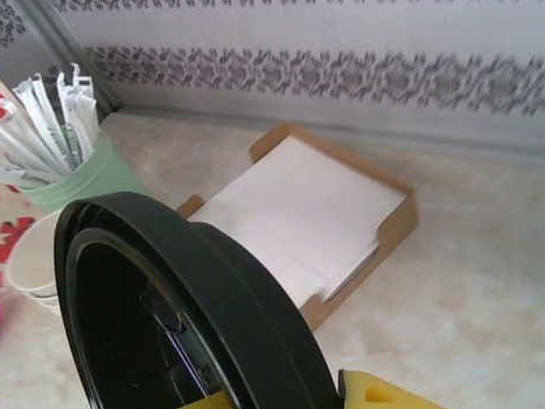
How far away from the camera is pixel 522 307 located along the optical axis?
0.395 metres

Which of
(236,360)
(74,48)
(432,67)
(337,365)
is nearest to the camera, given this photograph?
(236,360)

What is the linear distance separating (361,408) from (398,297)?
39.0cm

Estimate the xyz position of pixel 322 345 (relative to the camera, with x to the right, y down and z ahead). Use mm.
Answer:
(49, 136, 436)

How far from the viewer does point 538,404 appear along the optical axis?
343 mm

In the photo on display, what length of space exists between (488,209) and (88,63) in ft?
2.313

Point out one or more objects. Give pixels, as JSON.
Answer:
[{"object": "black lid", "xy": [165, 314]}]

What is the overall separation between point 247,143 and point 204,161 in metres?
0.068

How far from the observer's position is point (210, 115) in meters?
0.770

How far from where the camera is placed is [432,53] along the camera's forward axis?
0.498m

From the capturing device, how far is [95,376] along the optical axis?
0.483 ft

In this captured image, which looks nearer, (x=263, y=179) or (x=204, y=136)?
(x=263, y=179)

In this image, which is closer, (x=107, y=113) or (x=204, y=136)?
(x=204, y=136)

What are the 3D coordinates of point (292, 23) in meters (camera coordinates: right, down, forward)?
(0.025, -0.217, 0.561)

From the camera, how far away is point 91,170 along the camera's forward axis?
0.488m

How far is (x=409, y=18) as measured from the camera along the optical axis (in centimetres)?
48.1

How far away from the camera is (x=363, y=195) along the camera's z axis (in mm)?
489

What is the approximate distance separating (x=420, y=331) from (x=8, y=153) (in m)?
0.469
